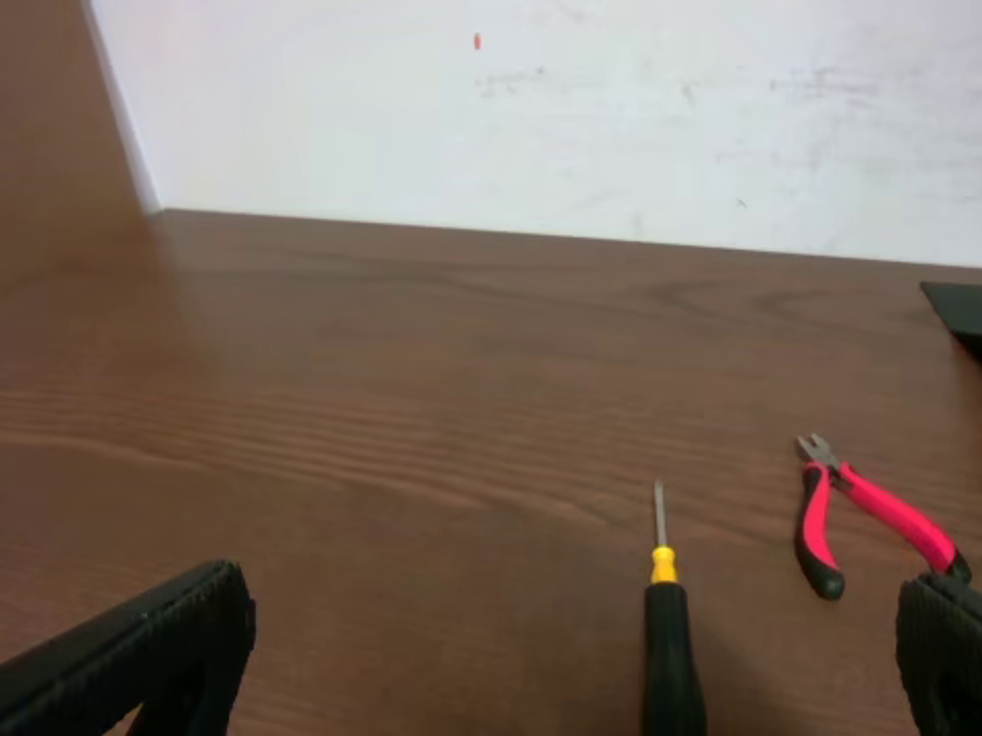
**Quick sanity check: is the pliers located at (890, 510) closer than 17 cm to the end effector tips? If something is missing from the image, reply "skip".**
No

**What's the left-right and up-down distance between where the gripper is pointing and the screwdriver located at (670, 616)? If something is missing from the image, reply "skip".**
The offset is 3.8 cm to the right and 13.8 cm down.

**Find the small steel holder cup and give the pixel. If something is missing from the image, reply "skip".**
skip

